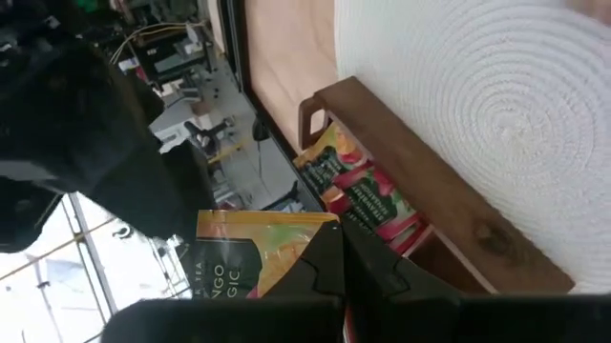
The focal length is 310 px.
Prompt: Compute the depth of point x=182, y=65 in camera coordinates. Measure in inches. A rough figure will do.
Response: 169 inches

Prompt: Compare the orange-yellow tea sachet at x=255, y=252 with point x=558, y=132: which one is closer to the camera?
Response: the orange-yellow tea sachet at x=255, y=252

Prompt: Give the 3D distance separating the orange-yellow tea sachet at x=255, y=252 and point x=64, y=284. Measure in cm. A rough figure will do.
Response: 482 centimeters

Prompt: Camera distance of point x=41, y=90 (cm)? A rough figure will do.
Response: 11 centimeters

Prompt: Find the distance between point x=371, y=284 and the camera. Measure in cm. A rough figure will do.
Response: 7 centimeters

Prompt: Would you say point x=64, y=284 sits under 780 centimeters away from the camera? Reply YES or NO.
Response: YES

